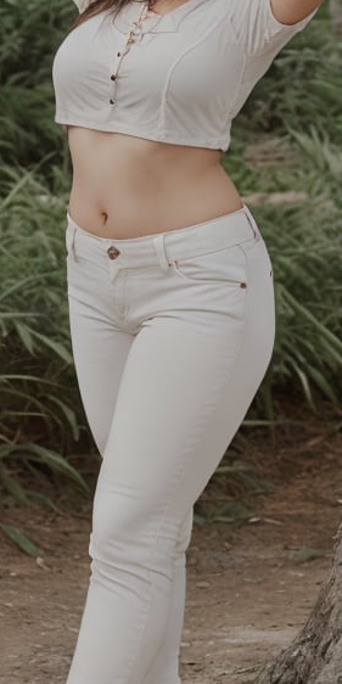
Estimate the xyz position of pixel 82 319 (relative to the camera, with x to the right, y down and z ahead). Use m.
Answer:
(-0.18, -0.05, 3.04)

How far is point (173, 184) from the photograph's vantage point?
292 cm

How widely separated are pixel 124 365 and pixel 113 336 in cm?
6

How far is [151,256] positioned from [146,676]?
2.81ft

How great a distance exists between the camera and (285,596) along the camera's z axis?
515cm

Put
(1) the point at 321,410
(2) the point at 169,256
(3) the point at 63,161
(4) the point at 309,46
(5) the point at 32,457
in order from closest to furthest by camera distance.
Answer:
(2) the point at 169,256
(5) the point at 32,457
(1) the point at 321,410
(3) the point at 63,161
(4) the point at 309,46

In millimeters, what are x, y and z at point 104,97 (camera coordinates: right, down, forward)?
(-131, -478, 2947)

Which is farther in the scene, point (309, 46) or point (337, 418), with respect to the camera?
point (309, 46)

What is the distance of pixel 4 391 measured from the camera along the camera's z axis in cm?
568

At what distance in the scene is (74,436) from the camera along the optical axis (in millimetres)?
5696

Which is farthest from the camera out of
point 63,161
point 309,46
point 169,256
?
point 309,46

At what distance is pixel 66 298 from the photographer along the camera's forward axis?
235 inches

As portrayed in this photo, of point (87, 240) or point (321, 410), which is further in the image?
point (321, 410)

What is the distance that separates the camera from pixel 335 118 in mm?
10041

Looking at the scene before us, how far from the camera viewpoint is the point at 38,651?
457cm

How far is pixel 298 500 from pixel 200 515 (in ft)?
1.46

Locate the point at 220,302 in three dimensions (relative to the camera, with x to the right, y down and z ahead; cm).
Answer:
(9, -7, 286)

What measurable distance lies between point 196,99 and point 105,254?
1.15 feet

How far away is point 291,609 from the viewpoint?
16.3 ft

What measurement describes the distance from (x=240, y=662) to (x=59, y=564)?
1223 mm

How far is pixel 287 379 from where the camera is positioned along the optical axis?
690 centimetres

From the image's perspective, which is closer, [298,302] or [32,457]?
[32,457]

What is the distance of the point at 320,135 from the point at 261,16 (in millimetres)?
7144
